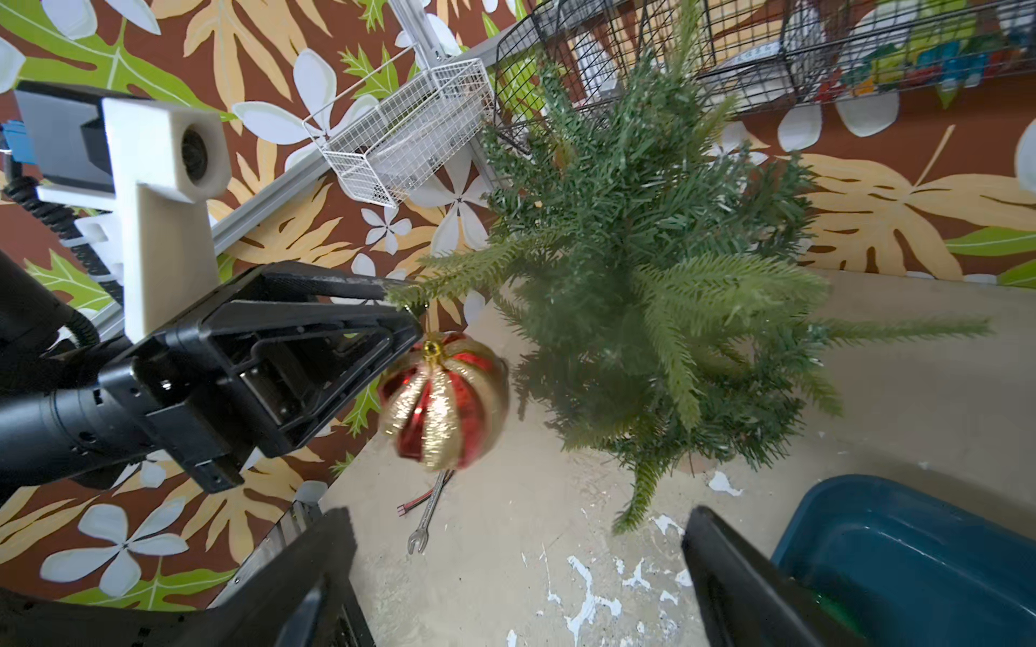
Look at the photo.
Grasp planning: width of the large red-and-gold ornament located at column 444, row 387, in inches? 2.6 inches.
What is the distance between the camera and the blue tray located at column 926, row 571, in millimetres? 284 millimetres.
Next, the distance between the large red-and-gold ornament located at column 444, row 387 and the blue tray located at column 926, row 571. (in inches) 15.8 inches.
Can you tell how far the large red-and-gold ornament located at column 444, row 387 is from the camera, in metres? 0.185 metres.
